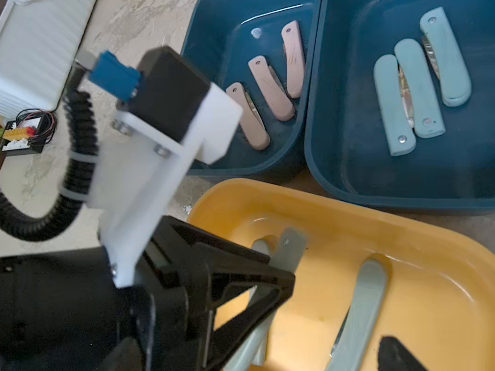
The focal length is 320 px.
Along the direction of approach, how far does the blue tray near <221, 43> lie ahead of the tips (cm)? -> 38.6
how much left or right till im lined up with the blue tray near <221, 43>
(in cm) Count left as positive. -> 4.8
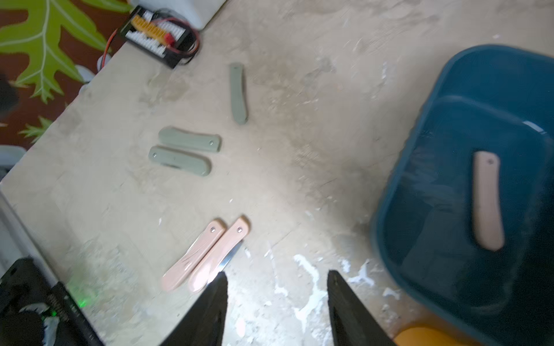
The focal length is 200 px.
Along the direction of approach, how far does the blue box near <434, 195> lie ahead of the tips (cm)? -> 12.8
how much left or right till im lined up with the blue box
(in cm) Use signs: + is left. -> -18.1
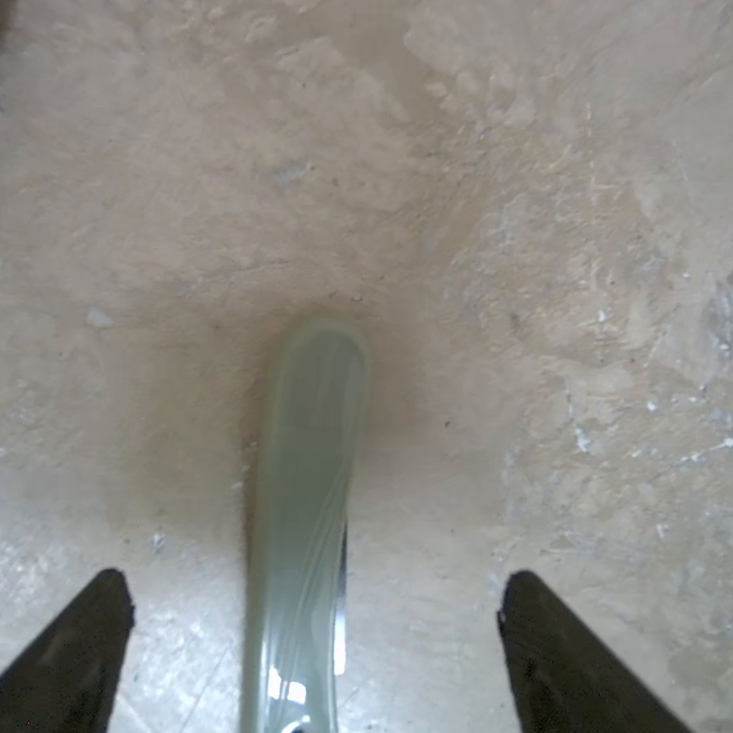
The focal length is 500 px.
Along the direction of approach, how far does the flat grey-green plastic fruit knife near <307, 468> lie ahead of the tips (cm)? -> 2.8
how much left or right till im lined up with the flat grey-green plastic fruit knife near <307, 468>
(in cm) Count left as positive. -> 0.2
